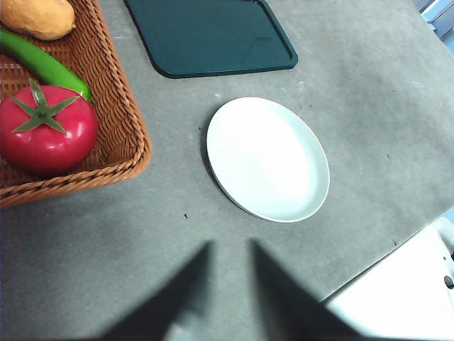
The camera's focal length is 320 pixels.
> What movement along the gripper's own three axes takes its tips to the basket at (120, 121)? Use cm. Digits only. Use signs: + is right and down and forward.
(-11.2, -0.4, 21.5)
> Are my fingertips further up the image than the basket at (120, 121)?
no
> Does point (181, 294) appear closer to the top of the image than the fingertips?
no
